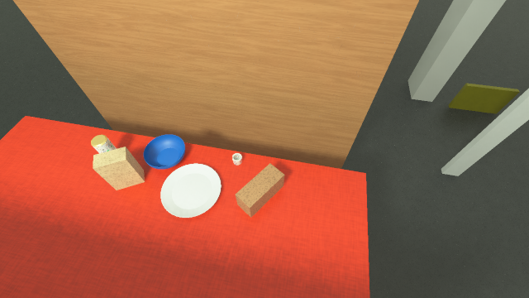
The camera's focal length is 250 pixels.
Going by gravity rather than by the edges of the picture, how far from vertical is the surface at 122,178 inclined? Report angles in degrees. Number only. 0
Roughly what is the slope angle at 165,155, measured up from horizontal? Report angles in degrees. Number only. 0
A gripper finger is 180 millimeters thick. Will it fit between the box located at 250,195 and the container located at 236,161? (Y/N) N.
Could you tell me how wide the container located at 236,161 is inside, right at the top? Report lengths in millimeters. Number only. 28
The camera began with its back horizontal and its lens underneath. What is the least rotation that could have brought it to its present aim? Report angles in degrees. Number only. 36
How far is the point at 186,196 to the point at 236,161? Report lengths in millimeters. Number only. 215
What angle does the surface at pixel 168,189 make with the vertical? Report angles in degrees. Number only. 70
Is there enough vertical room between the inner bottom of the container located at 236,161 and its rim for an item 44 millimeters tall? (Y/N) N.
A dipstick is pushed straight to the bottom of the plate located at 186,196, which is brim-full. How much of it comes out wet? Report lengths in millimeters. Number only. 13
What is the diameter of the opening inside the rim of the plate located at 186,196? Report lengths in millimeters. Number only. 206
